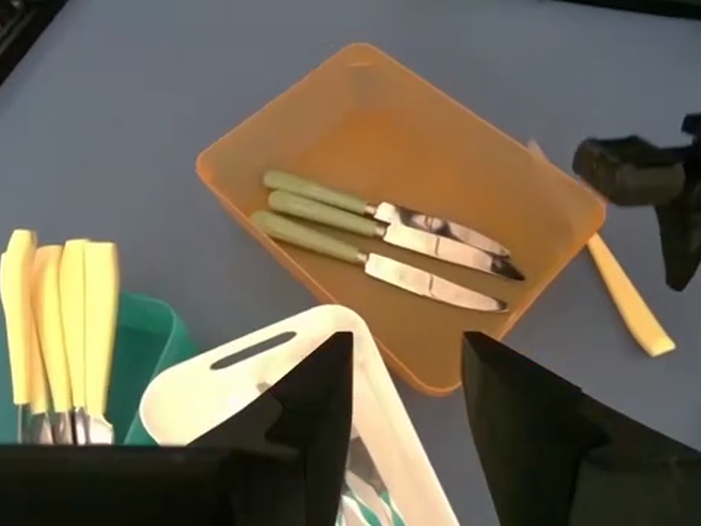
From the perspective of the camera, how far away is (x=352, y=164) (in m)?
0.43

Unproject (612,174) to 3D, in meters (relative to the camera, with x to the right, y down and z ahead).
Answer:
(0.136, -0.046, 0.240)

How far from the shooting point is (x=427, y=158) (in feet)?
1.41

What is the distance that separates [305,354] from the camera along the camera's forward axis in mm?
291

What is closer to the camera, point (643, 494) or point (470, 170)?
point (643, 494)

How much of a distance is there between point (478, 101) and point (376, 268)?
207 millimetres

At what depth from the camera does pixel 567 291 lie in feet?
1.22

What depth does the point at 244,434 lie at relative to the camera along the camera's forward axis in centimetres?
6.1

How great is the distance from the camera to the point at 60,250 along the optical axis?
0.32m

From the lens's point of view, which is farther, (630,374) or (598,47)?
(598,47)

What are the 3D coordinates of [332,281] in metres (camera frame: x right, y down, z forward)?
(-0.015, 0.015, 0.386)

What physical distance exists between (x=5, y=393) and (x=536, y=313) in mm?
381

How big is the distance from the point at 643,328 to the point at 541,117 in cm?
21.5

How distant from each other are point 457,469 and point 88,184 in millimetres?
400

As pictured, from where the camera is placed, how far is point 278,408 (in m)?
0.07

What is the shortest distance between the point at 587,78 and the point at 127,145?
1.495ft

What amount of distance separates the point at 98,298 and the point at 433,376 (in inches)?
9.25

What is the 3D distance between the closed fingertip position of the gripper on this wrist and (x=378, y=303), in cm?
26.7

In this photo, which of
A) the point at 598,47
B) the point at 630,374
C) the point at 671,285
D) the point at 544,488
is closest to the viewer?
the point at 544,488

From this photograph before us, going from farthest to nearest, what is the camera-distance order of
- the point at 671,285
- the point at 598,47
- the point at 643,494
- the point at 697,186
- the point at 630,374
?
the point at 598,47 → the point at 630,374 → the point at 671,285 → the point at 697,186 → the point at 643,494

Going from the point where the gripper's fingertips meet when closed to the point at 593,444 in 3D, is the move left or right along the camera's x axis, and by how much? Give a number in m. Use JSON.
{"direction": "right", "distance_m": 0.018}

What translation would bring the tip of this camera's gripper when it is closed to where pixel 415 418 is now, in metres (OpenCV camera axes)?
(0.034, 0.092, 0.230)

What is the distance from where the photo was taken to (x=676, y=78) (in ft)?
1.50

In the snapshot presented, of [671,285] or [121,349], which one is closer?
[671,285]

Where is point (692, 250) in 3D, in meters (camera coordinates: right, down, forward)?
(0.204, -0.007, 0.274)

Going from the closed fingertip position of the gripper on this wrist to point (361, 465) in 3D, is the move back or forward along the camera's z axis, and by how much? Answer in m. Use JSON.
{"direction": "forward", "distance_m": 0.174}

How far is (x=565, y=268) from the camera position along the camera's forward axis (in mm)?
381
